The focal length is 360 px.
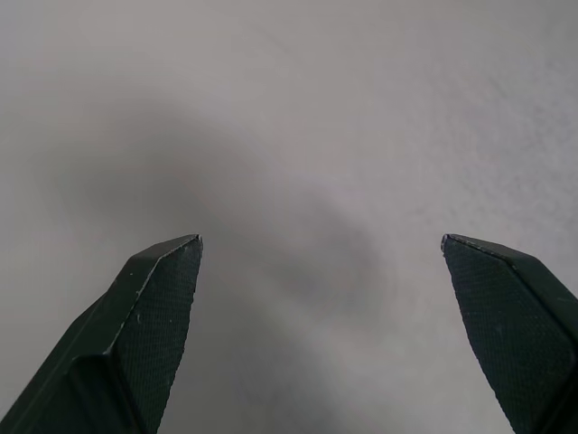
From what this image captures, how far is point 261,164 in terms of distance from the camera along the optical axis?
0.143 m

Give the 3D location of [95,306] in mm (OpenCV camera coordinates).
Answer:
(-36, 16, 65)

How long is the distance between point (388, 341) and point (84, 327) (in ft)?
0.316

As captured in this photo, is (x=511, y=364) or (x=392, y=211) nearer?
(x=511, y=364)

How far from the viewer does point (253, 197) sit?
13.7cm

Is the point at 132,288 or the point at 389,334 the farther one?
the point at 389,334

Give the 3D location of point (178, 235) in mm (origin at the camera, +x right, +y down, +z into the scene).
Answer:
(-38, 6, 124)

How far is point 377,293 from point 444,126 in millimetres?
94

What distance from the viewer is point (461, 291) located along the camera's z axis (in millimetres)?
93

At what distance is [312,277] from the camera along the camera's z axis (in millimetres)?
130

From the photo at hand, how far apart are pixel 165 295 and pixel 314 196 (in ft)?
0.263

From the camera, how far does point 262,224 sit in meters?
0.134

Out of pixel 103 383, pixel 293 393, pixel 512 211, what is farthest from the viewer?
pixel 512 211

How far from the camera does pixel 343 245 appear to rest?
0.137m

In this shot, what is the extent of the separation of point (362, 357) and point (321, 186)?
6.6cm

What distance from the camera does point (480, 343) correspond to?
83mm

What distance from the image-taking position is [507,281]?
0.072m

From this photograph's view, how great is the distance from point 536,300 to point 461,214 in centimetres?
9.6

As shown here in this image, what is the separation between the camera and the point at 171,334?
79 millimetres

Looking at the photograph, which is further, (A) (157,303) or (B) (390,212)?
(B) (390,212)

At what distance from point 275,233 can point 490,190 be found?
0.103 m

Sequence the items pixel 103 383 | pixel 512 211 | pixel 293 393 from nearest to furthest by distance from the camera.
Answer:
pixel 103 383
pixel 293 393
pixel 512 211

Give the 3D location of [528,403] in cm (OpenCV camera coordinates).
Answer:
(4.5, 3.5, 6.6)
